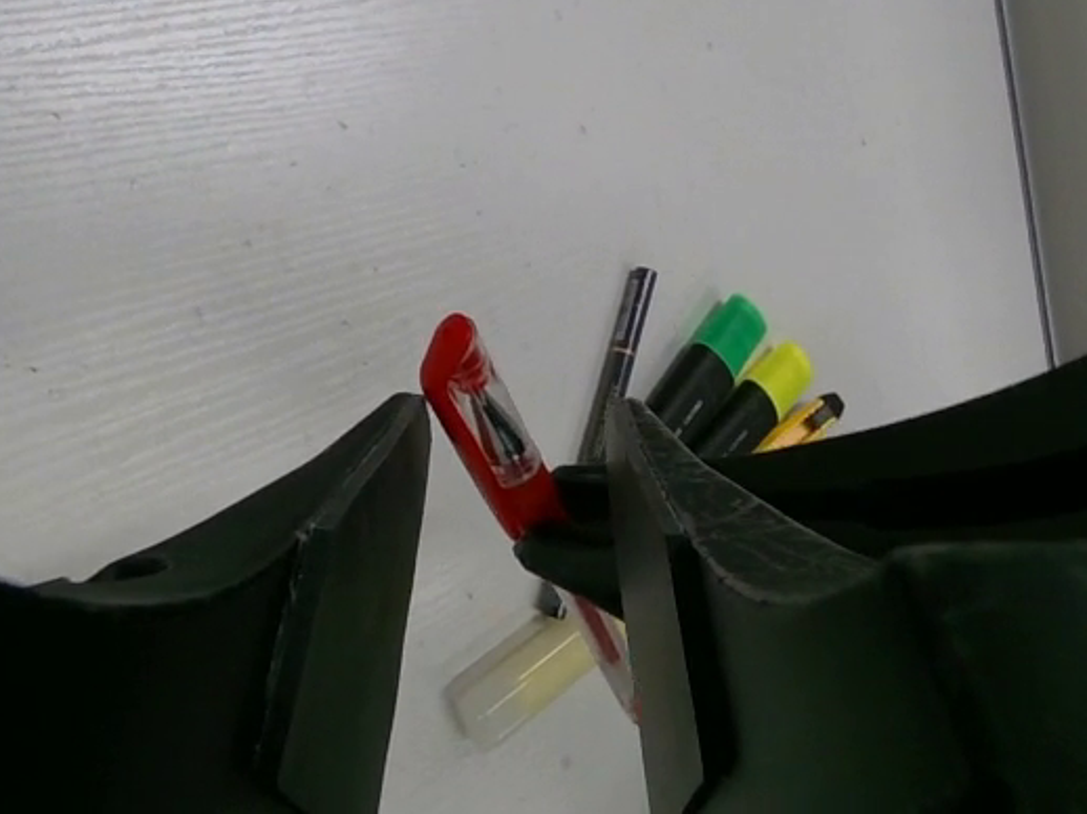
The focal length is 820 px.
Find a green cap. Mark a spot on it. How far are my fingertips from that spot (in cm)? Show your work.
Where the fingertips would meet: pixel (515, 412), depth ~ 14.9 cm
Green cap: pixel (735, 326), depth ~ 35.3 cm
Ahead = object depth - fingertip depth = 35.3 - 14.9 = 20.4 cm
Right of the fingertips ~ 8.7 cm
Down from the fingertips ~ -1.5 cm
Total distance = sqrt(ahead**2 + right**2 + down**2) = sqrt(20.4**2 + 8.7**2 + (-1.5)**2) = 22.2 cm
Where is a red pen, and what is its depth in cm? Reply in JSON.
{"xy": [469, 395], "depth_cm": 14.0}
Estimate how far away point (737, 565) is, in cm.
7.3
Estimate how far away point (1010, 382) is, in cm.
54.0
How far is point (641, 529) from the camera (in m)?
0.096
